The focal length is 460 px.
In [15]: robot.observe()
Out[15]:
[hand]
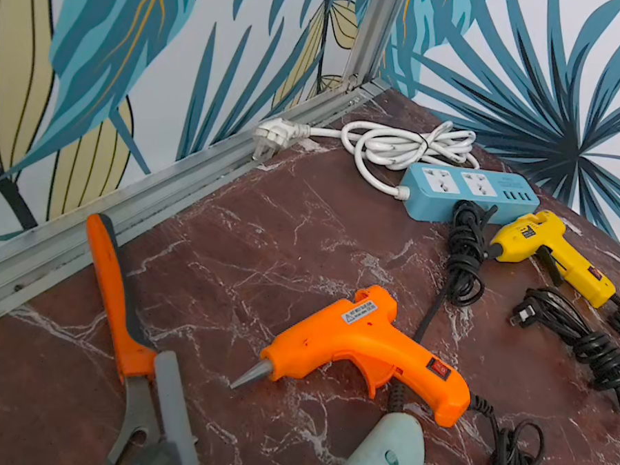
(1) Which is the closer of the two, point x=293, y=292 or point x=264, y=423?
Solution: Point x=264, y=423.
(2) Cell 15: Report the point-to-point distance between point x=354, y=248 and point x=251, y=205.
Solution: 9.2 centimeters.
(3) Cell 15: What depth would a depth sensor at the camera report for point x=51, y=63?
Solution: 32.1 centimeters.
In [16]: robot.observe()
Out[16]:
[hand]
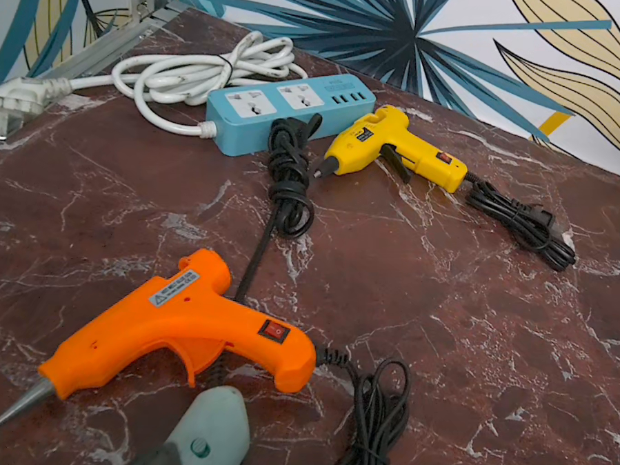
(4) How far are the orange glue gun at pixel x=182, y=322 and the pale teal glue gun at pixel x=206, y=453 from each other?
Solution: 6.8 centimeters.
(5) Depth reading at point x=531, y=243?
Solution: 39.6 centimeters.
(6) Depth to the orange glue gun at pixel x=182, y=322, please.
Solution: 28.0 centimeters.
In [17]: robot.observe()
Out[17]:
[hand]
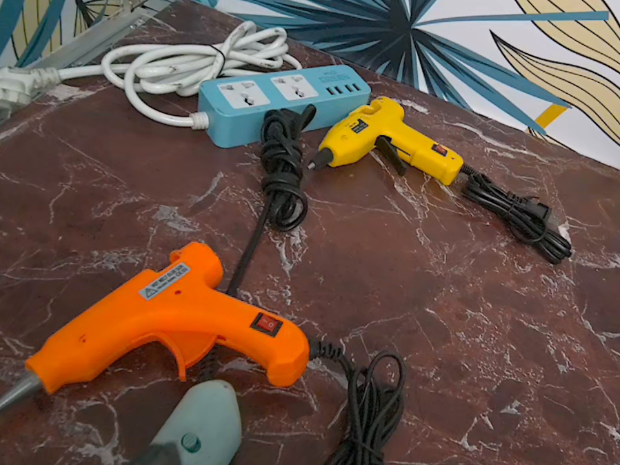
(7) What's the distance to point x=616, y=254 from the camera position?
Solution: 41.8 centimeters.
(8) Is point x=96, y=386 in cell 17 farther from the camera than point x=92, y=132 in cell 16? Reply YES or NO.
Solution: NO.
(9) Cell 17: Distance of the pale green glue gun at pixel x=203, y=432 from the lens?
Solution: 24.1 centimeters.
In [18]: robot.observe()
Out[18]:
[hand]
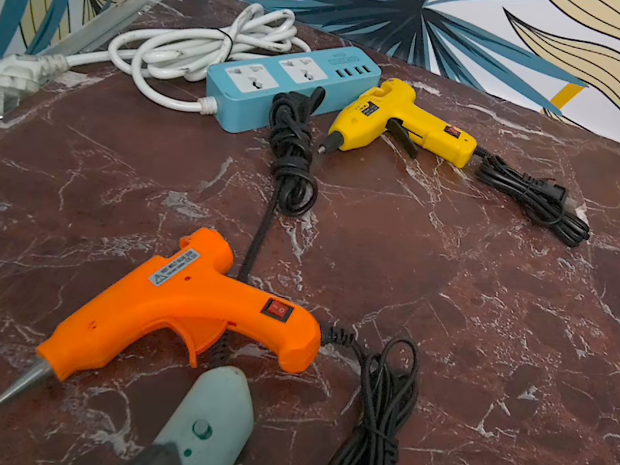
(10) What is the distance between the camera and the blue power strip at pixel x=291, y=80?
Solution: 40.6 centimeters.
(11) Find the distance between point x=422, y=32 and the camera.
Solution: 52.9 centimeters.
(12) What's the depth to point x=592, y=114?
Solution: 52.3 centimeters.
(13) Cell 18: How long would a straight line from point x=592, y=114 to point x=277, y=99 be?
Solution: 41.0 centimeters.
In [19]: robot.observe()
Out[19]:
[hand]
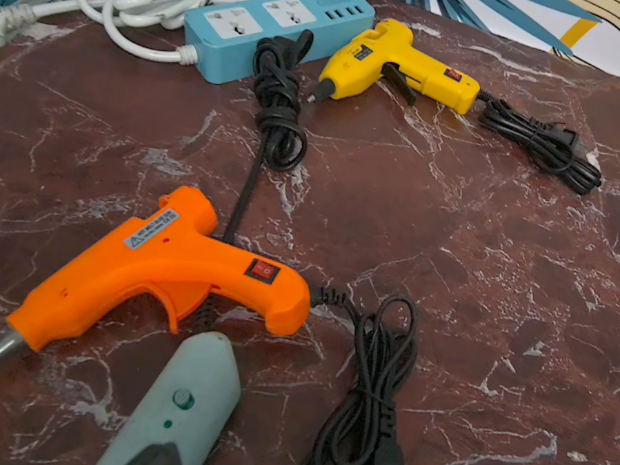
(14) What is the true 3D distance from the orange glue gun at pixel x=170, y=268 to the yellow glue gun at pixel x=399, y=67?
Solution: 24.6 centimeters.
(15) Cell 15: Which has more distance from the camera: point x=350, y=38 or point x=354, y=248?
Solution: Point x=350, y=38.
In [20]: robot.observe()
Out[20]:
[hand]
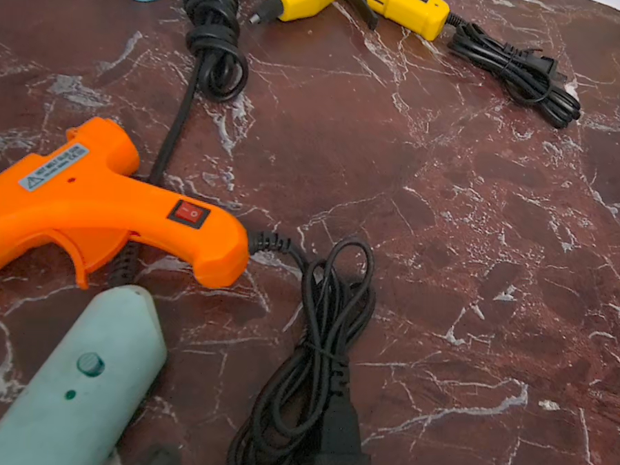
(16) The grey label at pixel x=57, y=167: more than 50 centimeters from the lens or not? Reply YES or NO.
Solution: NO.
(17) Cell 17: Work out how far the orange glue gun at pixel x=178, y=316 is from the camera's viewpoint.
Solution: 27.6 centimeters.
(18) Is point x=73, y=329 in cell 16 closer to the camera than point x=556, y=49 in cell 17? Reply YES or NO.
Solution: YES.
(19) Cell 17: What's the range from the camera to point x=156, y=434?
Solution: 26.5 centimeters.
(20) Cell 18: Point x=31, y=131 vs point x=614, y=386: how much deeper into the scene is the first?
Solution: 6.7 centimeters.
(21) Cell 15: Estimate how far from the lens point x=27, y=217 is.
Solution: 38.8 centimeters.
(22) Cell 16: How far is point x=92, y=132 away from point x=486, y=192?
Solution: 33.8 centimeters.
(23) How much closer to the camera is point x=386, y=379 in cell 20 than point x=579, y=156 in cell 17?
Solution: 29.5 centimeters.
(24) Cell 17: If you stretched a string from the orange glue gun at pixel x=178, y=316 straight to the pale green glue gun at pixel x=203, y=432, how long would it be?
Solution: 6.2 centimeters.
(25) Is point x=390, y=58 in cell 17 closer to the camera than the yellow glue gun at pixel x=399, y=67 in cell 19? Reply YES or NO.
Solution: NO.
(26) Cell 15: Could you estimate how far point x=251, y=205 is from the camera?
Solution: 40.5 centimeters.
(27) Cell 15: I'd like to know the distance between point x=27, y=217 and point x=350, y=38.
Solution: 42.6 centimeters.
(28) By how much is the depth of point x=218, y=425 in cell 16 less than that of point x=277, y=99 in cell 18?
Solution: 12.7 centimeters.
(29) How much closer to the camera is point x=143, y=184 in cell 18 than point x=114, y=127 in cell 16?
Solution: 5.7 centimeters.
